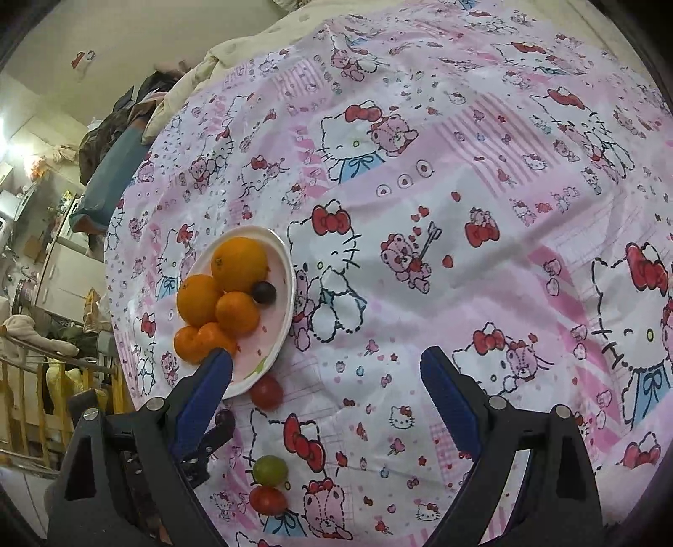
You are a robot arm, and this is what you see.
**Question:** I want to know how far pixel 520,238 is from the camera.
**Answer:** Depth: 14.9cm.

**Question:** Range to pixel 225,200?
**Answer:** I'd say 34.1cm.

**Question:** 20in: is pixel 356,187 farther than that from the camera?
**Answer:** no

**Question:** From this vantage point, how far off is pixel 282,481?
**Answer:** Roughly 18.1cm from the viewpoint.

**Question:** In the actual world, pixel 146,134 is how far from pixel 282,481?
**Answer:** The distance is about 93.6cm.

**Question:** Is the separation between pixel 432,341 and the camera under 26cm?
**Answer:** yes

